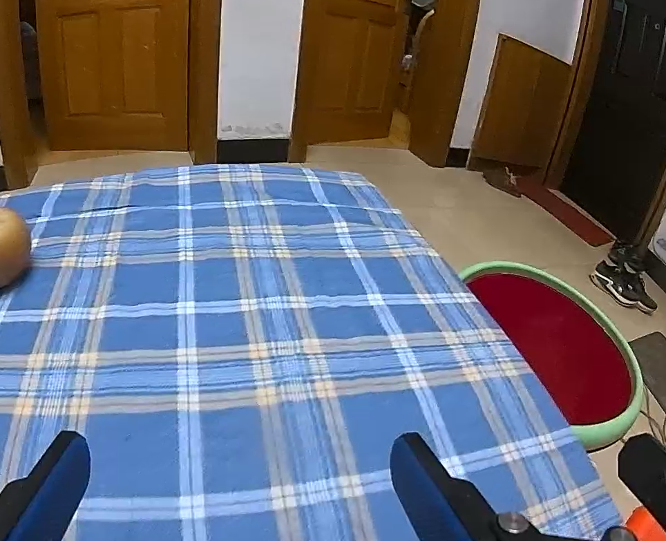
distance from camera to pixel column 83, row 115? Round it.
1.8 metres
From where the camera stands, is pixel column 396, row 414 or pixel column 575, row 278 closer?
pixel column 396, row 414
In this picture, how far from the camera is pixel column 586, row 282? Round it.
1.7 metres
What's the spatial distance between pixel column 575, row 278 and pixel column 471, row 492? Round it.
1.9 metres
What's the camera depth reading for pixel column 439, row 91? Round it.
2.3 metres
